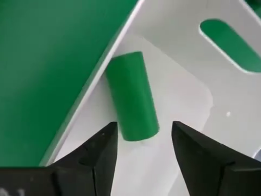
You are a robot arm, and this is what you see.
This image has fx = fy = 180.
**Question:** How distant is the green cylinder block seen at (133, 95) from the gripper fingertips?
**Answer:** My estimate: 3.3 cm.

